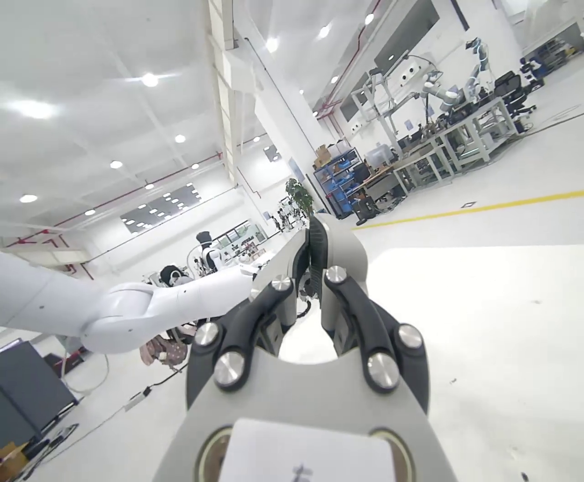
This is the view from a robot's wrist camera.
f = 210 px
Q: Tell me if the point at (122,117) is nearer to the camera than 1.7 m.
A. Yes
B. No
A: B
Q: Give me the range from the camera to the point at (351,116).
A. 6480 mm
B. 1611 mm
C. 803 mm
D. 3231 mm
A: A
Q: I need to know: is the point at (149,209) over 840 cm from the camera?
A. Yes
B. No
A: B
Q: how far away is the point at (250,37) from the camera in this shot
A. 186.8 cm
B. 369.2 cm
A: B
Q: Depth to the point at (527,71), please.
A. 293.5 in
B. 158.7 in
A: B
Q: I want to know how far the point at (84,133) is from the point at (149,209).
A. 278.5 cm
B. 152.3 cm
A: A
